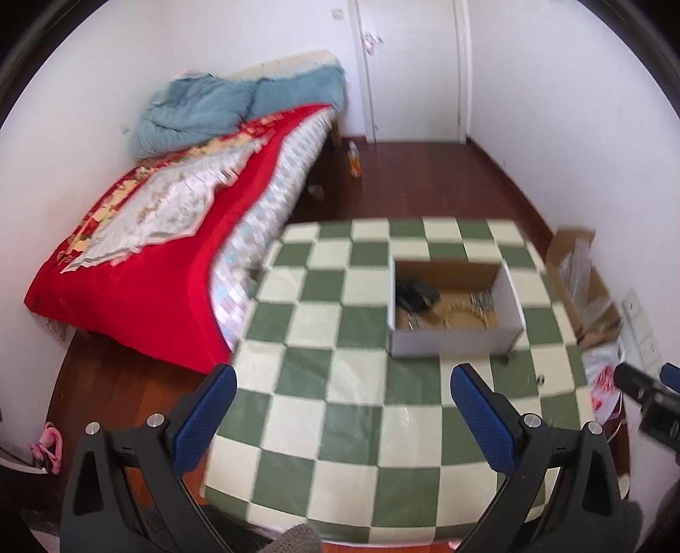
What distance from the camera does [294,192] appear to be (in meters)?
0.793

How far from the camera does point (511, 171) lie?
1.340 metres

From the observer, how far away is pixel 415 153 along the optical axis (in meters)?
1.875

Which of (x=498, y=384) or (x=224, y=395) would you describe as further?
(x=498, y=384)

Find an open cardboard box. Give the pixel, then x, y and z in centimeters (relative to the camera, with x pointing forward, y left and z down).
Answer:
(455, 336), at (30.1, -14.2, 6.0)

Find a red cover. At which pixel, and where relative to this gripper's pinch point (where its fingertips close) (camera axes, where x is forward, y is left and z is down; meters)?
(170,255), offset (0.361, 0.384, -0.108)

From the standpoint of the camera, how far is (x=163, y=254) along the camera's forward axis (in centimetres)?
49.8

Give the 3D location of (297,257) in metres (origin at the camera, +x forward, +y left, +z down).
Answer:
(0.514, 0.088, -0.062)

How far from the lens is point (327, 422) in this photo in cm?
30.4

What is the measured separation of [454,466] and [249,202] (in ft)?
2.347

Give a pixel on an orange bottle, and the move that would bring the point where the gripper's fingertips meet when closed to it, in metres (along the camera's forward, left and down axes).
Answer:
(354, 160), offset (1.468, -0.084, -0.895)

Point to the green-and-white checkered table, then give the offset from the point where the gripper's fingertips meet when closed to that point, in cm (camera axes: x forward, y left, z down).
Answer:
(340, 383), offset (20.7, 0.1, 9.4)

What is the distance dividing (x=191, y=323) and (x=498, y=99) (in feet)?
6.880

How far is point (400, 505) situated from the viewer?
0.720 ft

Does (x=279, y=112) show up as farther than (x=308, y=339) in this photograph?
Yes

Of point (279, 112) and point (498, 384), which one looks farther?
point (279, 112)

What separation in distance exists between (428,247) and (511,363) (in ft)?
0.878

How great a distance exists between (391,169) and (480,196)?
0.658m

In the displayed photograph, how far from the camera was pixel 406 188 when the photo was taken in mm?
1505

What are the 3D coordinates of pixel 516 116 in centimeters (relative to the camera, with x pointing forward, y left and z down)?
(106.6, -107.2, -105.8)

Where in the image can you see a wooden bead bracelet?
(466, 313)

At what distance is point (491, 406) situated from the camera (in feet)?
0.242
